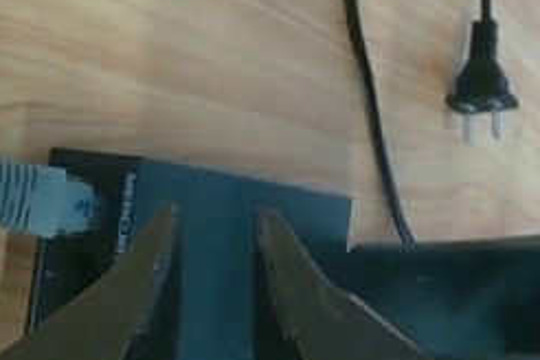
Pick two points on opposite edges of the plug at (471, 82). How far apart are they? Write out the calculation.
Real span ≈ 2.3 cm
Opposite edges: (452, 88), (503, 75)
Apparent span = √((503 − 452)² + (88 − 75)²) = 53 px
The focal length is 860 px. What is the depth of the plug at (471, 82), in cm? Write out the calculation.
Distance from the camera = focal length × real span ÷ apparent span = 860 × 2.3 ÷ 53 = 37.3 cm
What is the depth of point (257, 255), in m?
0.122
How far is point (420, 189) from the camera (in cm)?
36.4
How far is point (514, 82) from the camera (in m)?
0.473
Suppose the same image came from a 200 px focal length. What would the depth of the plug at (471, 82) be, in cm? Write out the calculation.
Distance from the camera = focal length × real span ÷ apparent span = 200 × 2.3 ÷ 53 = 8.7 cm
